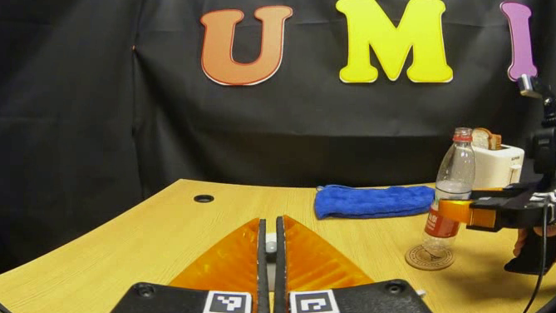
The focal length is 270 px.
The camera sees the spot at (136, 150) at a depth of 82.7 centimeters.
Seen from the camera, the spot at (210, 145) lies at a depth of 81.4 centimeters.
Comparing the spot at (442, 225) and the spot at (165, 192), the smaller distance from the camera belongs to the spot at (442, 225).
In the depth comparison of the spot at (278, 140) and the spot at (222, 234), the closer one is the spot at (222, 234).
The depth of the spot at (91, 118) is 66.2 centimeters.
